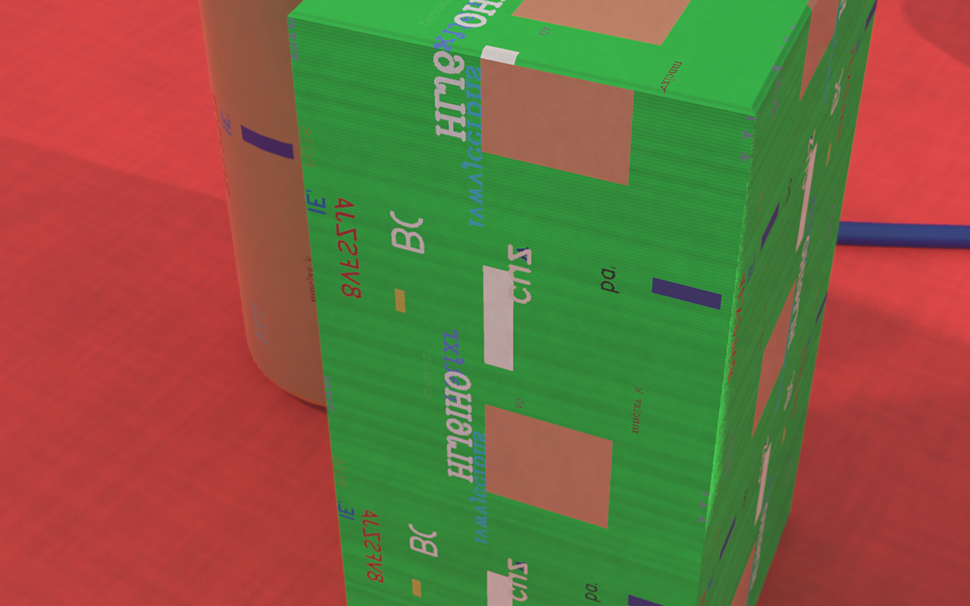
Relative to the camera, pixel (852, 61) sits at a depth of twenty-five centimetres.
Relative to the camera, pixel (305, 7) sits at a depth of twenty centimetres.
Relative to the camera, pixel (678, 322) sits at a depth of twenty-one centimetres.
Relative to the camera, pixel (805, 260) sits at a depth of twenty-six centimetres.
